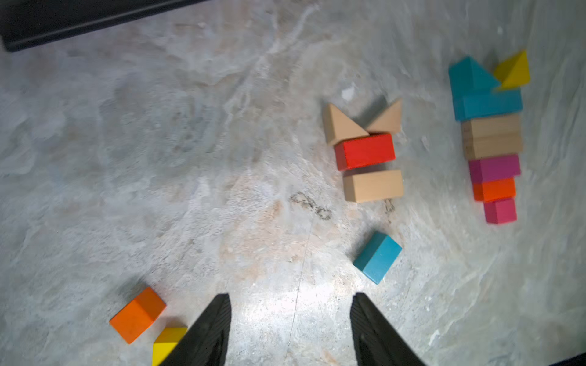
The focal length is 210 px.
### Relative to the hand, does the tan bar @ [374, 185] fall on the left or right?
Right

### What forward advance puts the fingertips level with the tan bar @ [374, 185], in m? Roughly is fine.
0.14 m

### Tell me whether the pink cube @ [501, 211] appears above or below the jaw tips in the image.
Above

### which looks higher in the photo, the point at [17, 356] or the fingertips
The fingertips

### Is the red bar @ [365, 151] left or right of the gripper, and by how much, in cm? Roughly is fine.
9 cm right

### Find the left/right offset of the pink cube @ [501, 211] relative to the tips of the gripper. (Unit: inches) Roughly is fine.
11 in right

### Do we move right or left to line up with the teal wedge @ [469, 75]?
Right

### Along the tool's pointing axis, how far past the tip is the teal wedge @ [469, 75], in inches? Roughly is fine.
9 in

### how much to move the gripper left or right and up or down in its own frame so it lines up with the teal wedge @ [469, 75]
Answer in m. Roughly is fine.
0.22 m right; 0.09 m up

